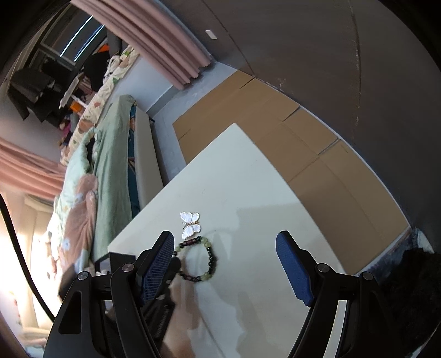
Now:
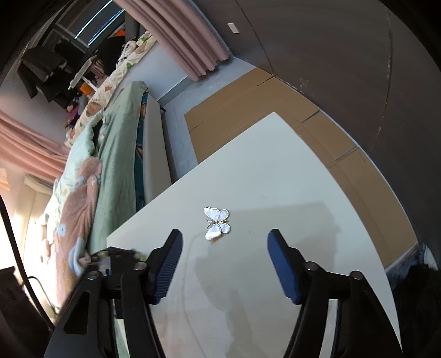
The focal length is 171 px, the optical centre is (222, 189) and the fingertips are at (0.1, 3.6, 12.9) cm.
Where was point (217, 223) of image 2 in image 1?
[190, 224]
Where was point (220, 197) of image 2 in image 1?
[195, 202]
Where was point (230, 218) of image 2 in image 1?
[200, 219]
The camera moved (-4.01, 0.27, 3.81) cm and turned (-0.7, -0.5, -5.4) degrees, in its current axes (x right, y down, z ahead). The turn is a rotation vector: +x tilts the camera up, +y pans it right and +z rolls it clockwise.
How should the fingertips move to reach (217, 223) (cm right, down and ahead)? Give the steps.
In image 1: (190, 224)
Lens distortion: small
Without the rotation = (190, 224) rotated by (0.7, 0.5, 5.4) degrees = (189, 219)
Parallax in x = 189 - 217 = -28 px
Pixels from centre = 189 - 222 = -33 px
Depth = (focal length * move right - pixels from centre * move ahead) / parallax = (171 * (-4.01) - (-33) * 3.81) / (-28) = (-685.71 - (-125.73)) / (-28) = -559.98 / (-28) = 20.0 cm
Right of the camera = (x - centre x) * depth / focal length = (217 - 222) * 20.0 / 171 = -0.6 cm
Down from the camera = (y - centre y) * depth / focal length = (223 - 189) * 20.0 / 171 = 4.0 cm
Offset = (right, down, depth) - fingertips = (-0.6, 4.0, 20.0) - (0.1, 3.6, 12.9) = (-0.7, 0.4, 7.1) cm
Between the fingers? no
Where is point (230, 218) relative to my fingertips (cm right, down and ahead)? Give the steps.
In image 1: (200, 219)
Lens distortion: small
Without the rotation = (200, 219) rotated by (0.7, 0.5, 5.4) degrees = (199, 215)
Parallax in x = 199 - 230 = -31 px
Pixels from centre = 199 - 222 = -23 px
Depth = (focal length * move right - pixels from centre * move ahead) / parallax = (171 * (-4.01) - (-23) * 3.81) / (-31) = (-685.71 - (-87.63)) / (-31) = -598.08 / (-31) = 19.3 cm
Right of the camera = (x - centre x) * depth / focal length = (230 - 222) * 19.3 / 171 = 0.9 cm
Down from the camera = (y - centre y) * depth / focal length = (218 - 189) * 19.3 / 171 = 3.3 cm
Offset = (right, down, depth) - fingertips = (0.9, 3.3, 19.3) - (0.1, 3.6, 12.9) = (0.8, -0.3, 6.4) cm
Between the fingers? no
